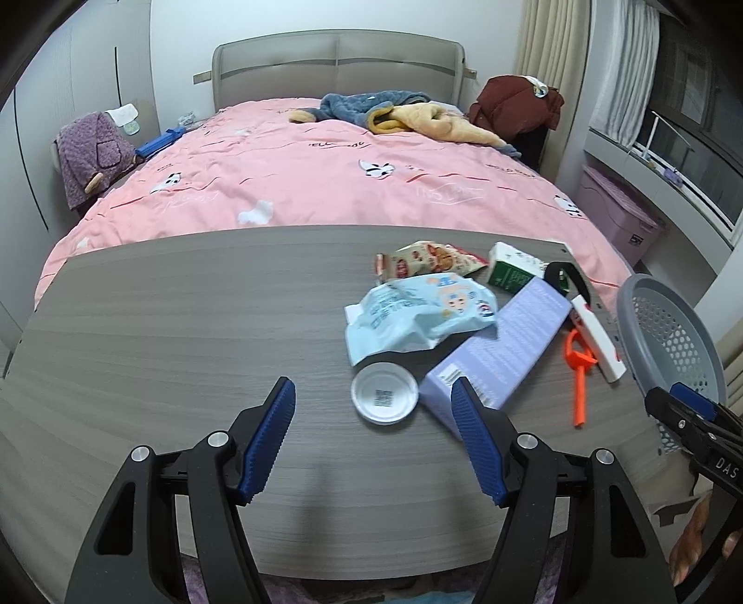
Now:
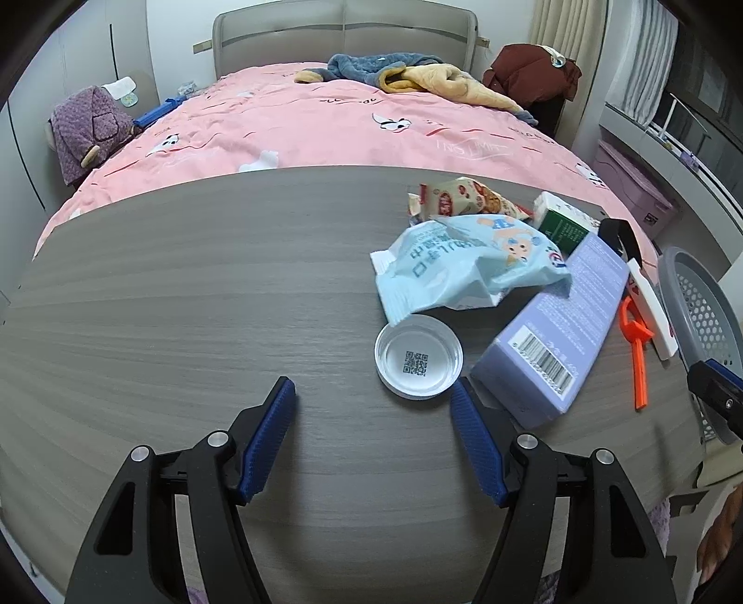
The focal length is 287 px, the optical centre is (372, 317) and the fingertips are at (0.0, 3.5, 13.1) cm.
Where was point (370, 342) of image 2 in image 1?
[344, 376]
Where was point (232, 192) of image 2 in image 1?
[233, 247]
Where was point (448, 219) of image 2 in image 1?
[401, 282]
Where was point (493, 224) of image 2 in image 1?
[439, 282]
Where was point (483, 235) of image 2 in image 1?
[428, 293]
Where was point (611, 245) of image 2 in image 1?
[556, 286]
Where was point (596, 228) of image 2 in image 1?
[543, 271]
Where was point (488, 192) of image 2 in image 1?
[442, 251]
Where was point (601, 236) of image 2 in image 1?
[546, 279]
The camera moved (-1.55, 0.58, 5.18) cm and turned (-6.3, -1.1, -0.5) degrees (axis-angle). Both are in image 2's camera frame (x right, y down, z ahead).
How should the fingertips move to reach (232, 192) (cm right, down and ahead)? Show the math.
In image 1: (233, 247)
Lens distortion: too large to triangulate
Depth ≈ 21.0 cm
Right of the camera ≈ -12.2 cm
Down from the camera ≈ -10.9 cm
Offset = (right, down, depth) − fingertips = (-12.2, -10.9, 21.0) − (0.0, 3.5, 13.1) = (-12.2, -14.4, 7.9) cm
If I closed now, would that point be between the fingertips? no
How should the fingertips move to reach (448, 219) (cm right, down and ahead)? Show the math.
In image 1: (401, 282)
Lens distortion: too large to triangulate
Depth ≈ 14.1 cm
Right of the camera ≈ 4.0 cm
Down from the camera ≈ -5.1 cm
Offset = (right, down, depth) − fingertips = (4.0, -5.1, 14.1) − (0.0, 3.5, 13.1) = (4.0, -8.6, 1.0) cm
If I closed now, would that point be between the fingertips? no
